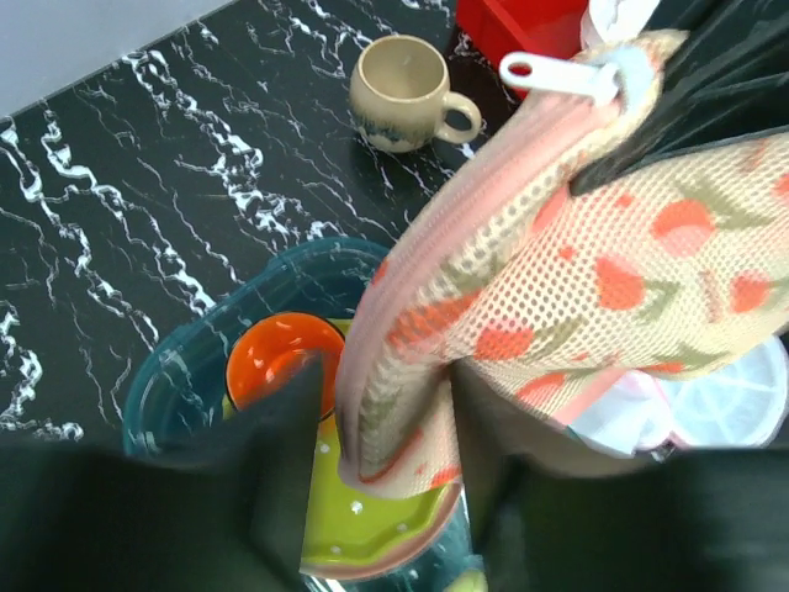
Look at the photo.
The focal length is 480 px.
[request] Scanning upward from the bottom edge of the image, which of the orange cup at x=269, y=352 or the beige cup at x=387, y=107 do you hit first?
A: the beige cup B: the orange cup
[reply] B
[request] If you covered the half of the photo that doesn't show the orange cup at x=269, y=352, which half would stay visible, left or right?
A: right B: left
[reply] B
[request] Would the orange cup at x=269, y=352 get closer to the centre if the camera's view shifted left?
A: no B: yes
[reply] B
